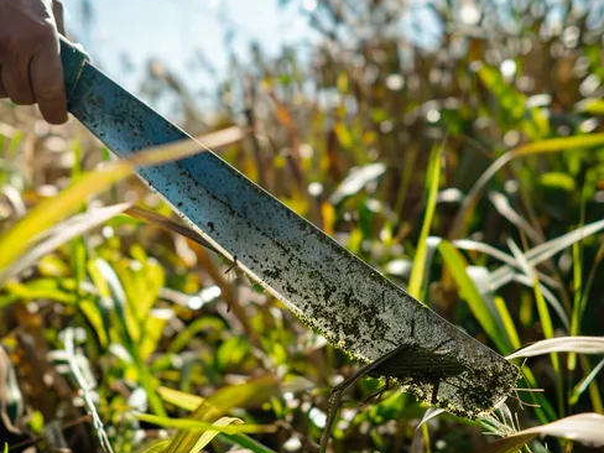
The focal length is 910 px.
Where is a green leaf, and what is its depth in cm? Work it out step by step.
Location: (426, 224)
Edges: (416, 298), (438, 144)
Size in the image = √((438 − 416)² + (298 − 144)²) = 156 px
Real size ≈ 12.3 cm
Depth = focal length × real size ÷ size in the image = 910 × 12.3 ÷ 156 = 71.8 cm
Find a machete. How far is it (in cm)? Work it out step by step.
Location: (291, 254)
Edges: (61, 57), (495, 406)
Size in the image = √((495 − 61)² + (406 − 57)²) = 557 px
Real size ≈ 35.7 cm
Depth = focal length × real size ÷ size in the image = 910 × 35.7 ÷ 557 = 58.3 cm
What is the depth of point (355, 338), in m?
0.585
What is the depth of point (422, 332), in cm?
56.6
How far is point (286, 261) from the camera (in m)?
0.580
